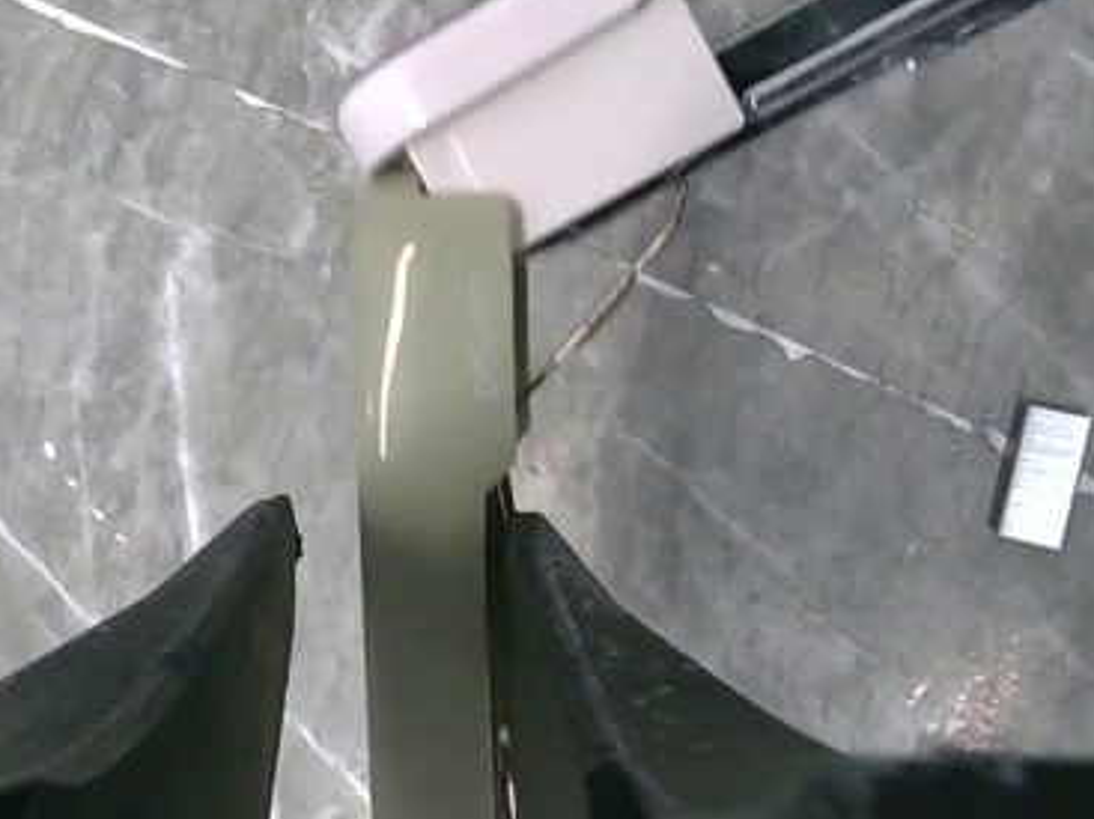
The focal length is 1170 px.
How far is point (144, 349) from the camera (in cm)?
28.7
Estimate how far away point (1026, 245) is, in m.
0.236
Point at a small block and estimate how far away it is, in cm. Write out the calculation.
Pixel: (1050, 457)
Edges: (1027, 544), (1061, 411)
Apparent span = sqrt((1061 - 1027)**2 + (544 - 411)**2) = 137 px
Real span ~ 2.7 cm
Depth = focal length * real span / apparent span = 1170 * 2.7 / 137 = 23.1 cm
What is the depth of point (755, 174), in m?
0.250
